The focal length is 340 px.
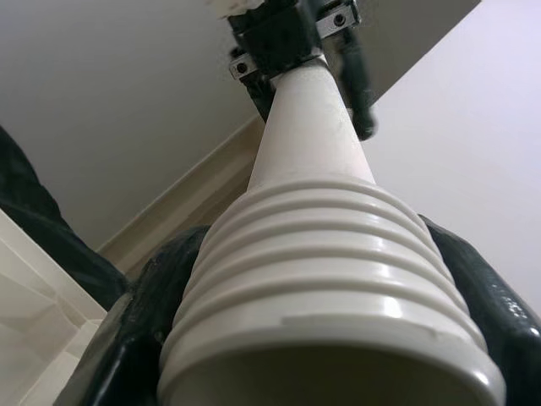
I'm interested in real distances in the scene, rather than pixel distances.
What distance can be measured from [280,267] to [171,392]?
2.9 centimetres

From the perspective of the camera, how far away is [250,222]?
0.063 meters

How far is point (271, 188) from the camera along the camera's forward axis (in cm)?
6.3

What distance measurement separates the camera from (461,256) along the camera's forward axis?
69 mm

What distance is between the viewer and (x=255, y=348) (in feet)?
0.172

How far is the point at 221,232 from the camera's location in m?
0.064

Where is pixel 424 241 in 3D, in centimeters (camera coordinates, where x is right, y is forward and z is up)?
(2.9, 6.4, -0.8)

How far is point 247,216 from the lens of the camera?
0.062 meters

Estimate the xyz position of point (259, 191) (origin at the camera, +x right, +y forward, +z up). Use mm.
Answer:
(-2, 64, 1)

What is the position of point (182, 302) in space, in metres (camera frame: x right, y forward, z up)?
(-0.016, 0.063, -0.019)

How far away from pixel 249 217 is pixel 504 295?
1.94 inches

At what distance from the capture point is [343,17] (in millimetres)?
187

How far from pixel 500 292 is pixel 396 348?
28mm

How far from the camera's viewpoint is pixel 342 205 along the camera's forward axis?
0.061 meters

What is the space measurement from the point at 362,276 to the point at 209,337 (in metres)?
0.026

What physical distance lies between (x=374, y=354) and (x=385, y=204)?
0.026 metres

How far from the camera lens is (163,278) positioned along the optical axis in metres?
0.067

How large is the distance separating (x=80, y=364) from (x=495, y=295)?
0.078 metres
